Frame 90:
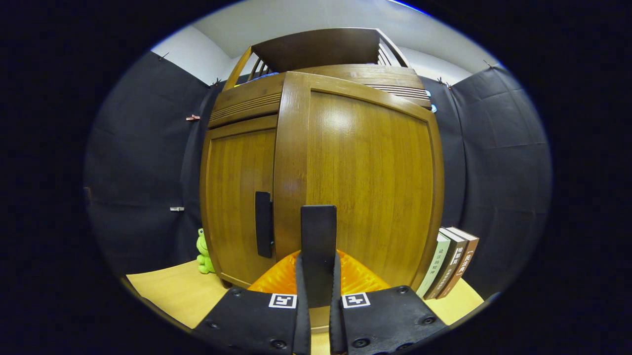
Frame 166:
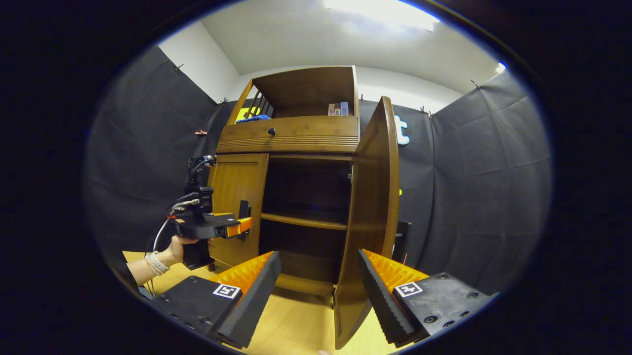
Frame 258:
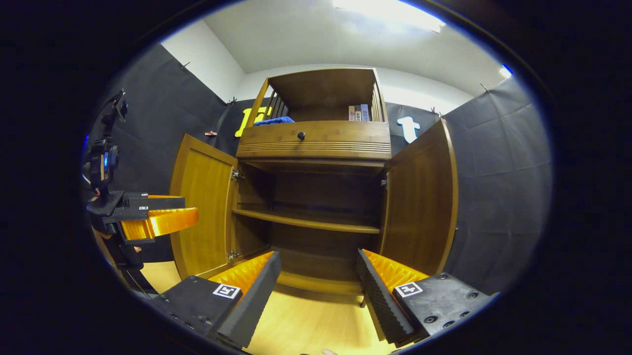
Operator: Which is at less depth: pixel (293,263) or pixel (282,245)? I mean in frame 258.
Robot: Pixel (293,263), I think.
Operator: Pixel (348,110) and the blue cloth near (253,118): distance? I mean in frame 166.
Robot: approx 0.470 meters
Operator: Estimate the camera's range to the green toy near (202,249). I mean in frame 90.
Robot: I'd estimate 0.443 meters.
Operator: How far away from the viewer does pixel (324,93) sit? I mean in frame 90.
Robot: I'd say 0.170 meters.
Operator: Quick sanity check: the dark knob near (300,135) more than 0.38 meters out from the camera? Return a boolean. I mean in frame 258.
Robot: true
